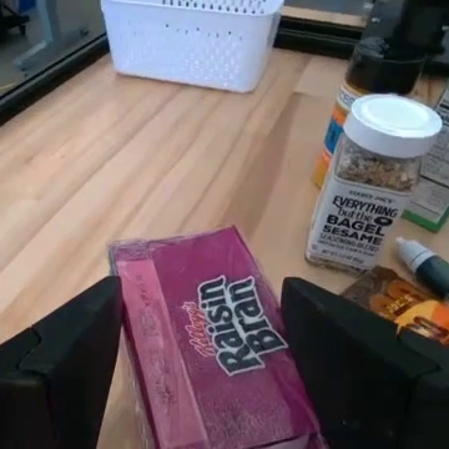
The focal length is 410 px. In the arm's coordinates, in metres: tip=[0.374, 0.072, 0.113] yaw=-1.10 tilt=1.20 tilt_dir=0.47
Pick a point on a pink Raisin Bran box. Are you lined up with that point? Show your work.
Pink Raisin Bran box: at (221, 391)
Going straight down, the gripper lands at: (205, 298)
Offset right in the image ≈ 0.002 m
Offset up in the image ≈ -0.025 m
Image right, in the arm's axes = (cos(yaw), sin(yaw)) = (cos(-1.10), sin(-1.10)) = (0.454, -0.891)
Image up, in the arm's axes = (-sin(yaw), cos(yaw)) = (0.891, 0.454)
Move = offset right · image right + offset up · image up = 0.002 · (0.454, -0.891) + (-0.025) · (0.891, 0.454) = (-0.021, -0.013) m
New position = tip + move = (0.374, 0.072) + (-0.021, -0.013) = (0.353, 0.059) m
Distance to move = √((-0.021)² + (-0.013)²) = 0.025 m
Lined up (within 0.02 m)? 0.025 ≥ 0.02, so no
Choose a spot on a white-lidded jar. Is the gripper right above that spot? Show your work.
White-lidded jar: at (393, 125)
Going straight down, the gripper lands at: (205, 298)
Offset right in the image ≈ 0.101 m
Offset up in the image ≈ 0.116 m
Image right, in the arm's axes = (cos(yaw), sin(yaw)) = (cos(-1.10), sin(-1.10)) = (0.454, -0.891)
Image up, in the arm's axes = (-sin(yaw), cos(yaw)) = (0.891, 0.454)
Move = offset right · image right + offset up · image up = 0.101 · (0.454, -0.891) + 0.116 · (0.891, 0.454) = (0.149, -0.037) m
New position = tip + move = (0.374, 0.072) + (0.149, -0.037) = (0.523, 0.035) m
Distance to move = √(0.149² + (-0.037)²) = 0.154 m
Lined up (within 0.02 m)? 0.154 ≥ 0.02, so no
